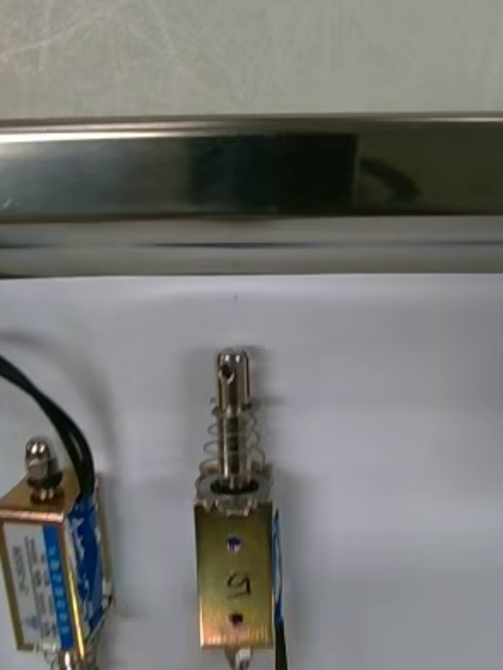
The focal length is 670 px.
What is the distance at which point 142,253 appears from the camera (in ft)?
0.36

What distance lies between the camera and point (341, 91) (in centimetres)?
11.0

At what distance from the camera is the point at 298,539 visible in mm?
127

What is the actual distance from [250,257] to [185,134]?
0.03 metres

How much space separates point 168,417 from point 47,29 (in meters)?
0.07

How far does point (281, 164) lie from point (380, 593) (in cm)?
8.9

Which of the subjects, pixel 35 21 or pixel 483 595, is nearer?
pixel 35 21

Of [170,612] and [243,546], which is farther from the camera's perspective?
[170,612]

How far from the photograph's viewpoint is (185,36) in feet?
0.35

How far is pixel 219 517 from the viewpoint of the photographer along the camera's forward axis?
11.0cm

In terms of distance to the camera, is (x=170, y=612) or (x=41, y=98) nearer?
(x=41, y=98)

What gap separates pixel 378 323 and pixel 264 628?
0.06 m

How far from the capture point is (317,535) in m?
0.13

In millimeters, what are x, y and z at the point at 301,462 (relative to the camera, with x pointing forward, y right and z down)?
(123, 9, 24)

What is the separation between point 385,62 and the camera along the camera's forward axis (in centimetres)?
10.9

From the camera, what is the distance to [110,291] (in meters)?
0.12

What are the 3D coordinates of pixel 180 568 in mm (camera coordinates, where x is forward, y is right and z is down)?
(129, -14, 46)
